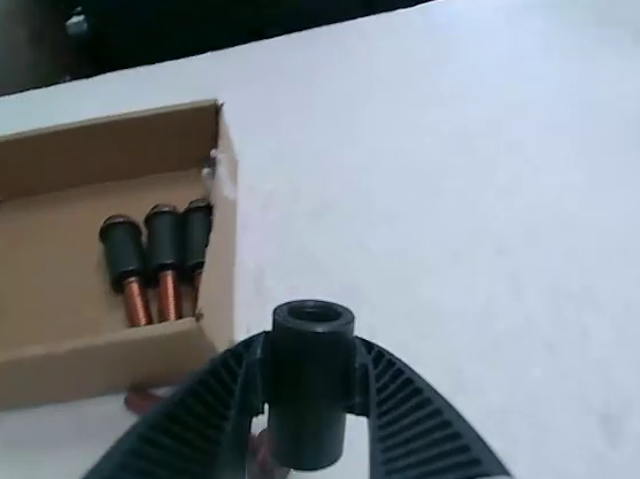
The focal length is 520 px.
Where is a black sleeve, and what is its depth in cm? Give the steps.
Location: (310, 387)
Endpoints: (268, 385), (356, 385)
Size in pixels = 356 - 268 = 88 px
True size ~ 2.1 cm
Depth = focal length * true size / size in pixels = 520 * 2.1 / 88 = 12.4 cm
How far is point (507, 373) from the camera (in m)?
0.185
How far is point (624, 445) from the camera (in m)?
0.164
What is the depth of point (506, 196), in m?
0.238
